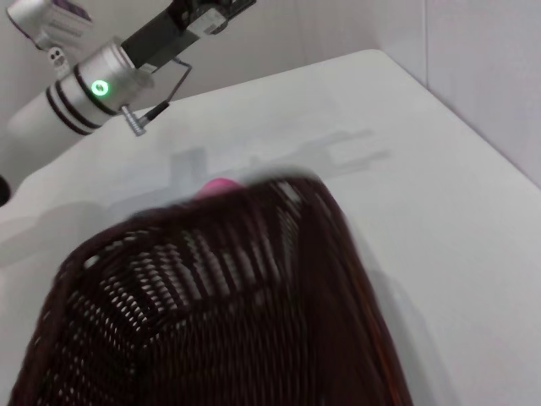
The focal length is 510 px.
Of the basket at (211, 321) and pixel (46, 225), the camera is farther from pixel (46, 225).
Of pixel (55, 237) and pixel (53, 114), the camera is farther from pixel (55, 237).
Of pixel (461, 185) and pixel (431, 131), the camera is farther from pixel (431, 131).
